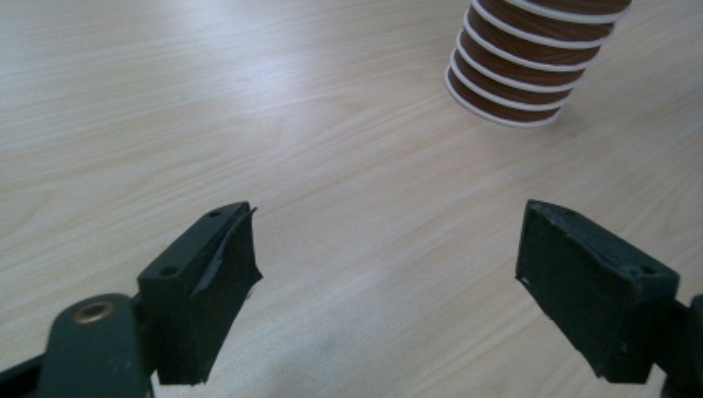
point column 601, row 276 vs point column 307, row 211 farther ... point column 307, row 211
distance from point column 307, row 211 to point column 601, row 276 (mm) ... 138
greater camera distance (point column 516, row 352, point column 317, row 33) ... point column 317, row 33
